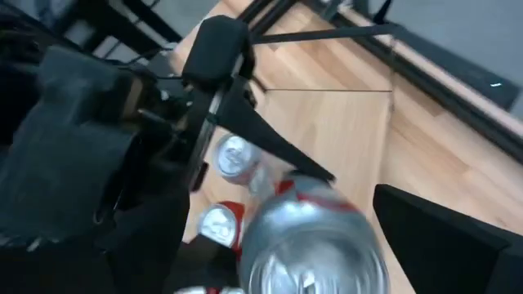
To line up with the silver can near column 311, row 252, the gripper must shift right.
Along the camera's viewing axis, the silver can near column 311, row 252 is 10.6 centimetres out.
